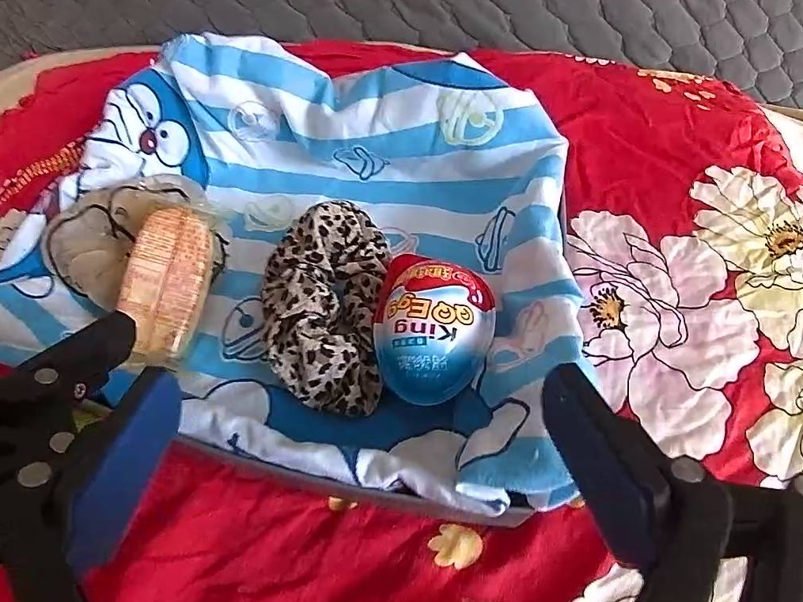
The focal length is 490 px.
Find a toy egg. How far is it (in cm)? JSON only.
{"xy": [437, 312], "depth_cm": 19.3}
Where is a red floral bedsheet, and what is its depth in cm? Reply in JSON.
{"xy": [731, 323], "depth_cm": 20.9}
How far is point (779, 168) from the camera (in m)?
0.279
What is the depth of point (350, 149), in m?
0.302
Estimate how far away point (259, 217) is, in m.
0.307
